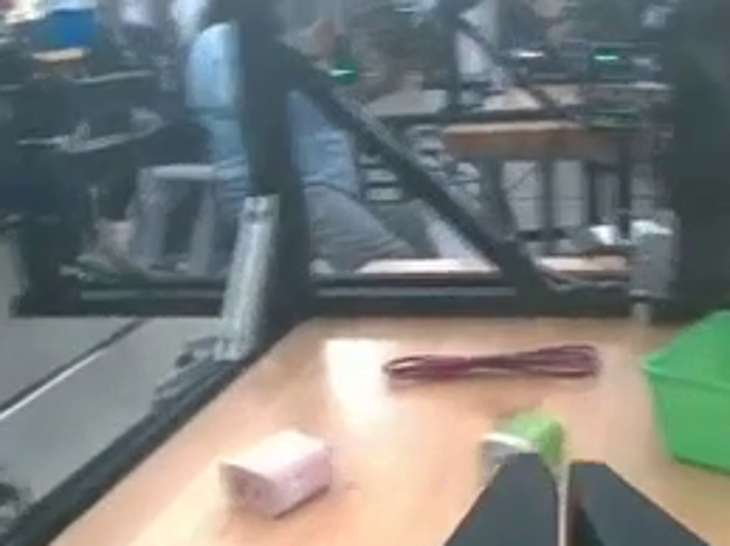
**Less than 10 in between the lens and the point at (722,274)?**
No.

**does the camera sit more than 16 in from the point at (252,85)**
Yes.

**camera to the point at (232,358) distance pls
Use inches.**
28.6

